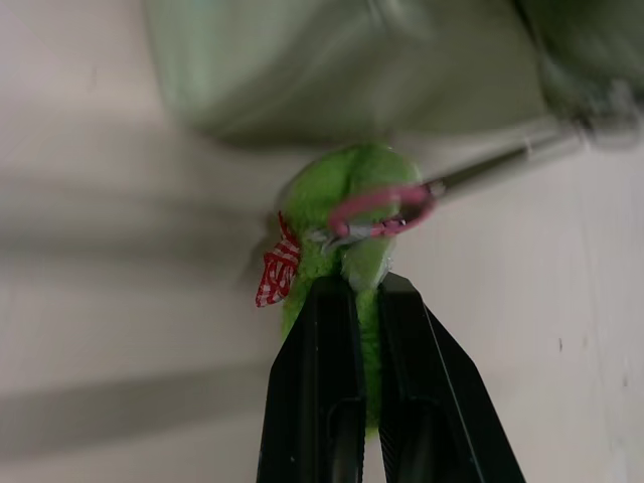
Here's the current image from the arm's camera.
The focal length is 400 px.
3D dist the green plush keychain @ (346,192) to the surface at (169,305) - 2in
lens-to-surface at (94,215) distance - 3in
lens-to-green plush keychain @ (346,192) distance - 4in
